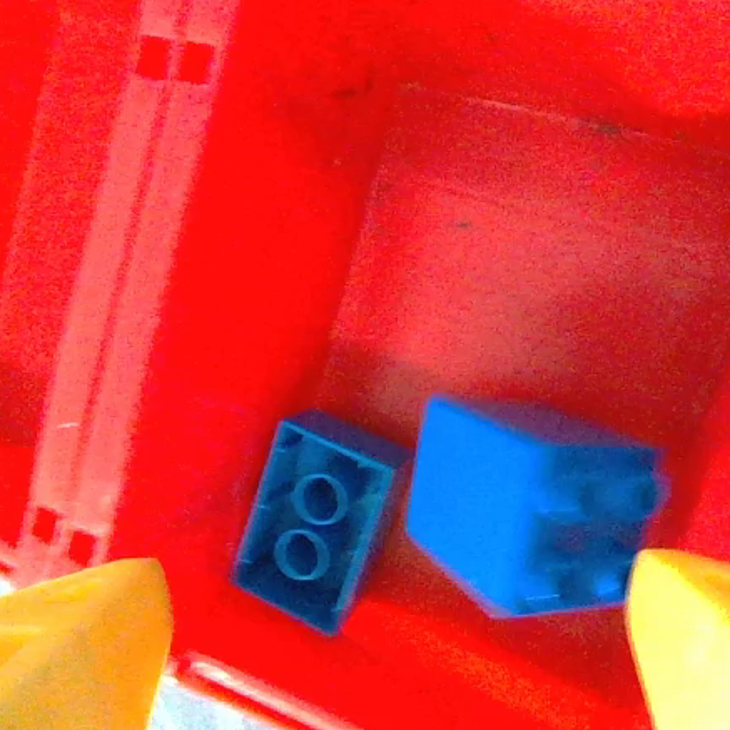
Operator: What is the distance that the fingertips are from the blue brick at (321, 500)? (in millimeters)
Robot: roughly 74 mm
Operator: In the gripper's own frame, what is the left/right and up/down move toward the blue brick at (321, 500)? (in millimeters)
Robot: 19 mm left, 34 mm down
